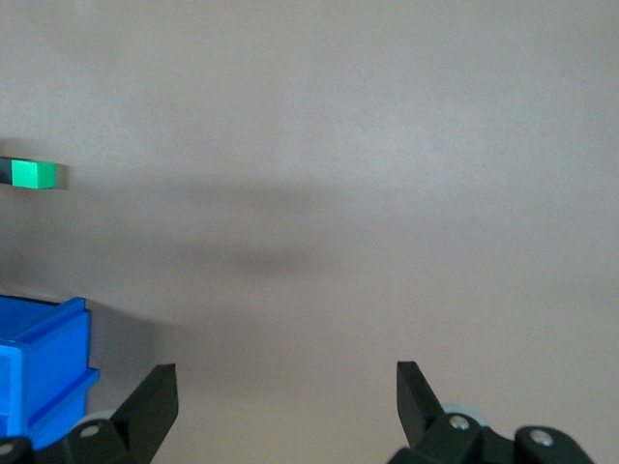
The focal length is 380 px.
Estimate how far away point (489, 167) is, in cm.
49.0
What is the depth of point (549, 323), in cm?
52.1
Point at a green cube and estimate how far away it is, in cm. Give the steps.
Pixel: (35, 174)
Edge pixels: (33, 161), (33, 188)
Apparent size = 188 - 161 = 27 px
True size: about 3.5 cm
Depth = focal length * true size / apparent size = 380 * 3.5 / 27 = 49.3 cm
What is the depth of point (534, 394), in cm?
54.1
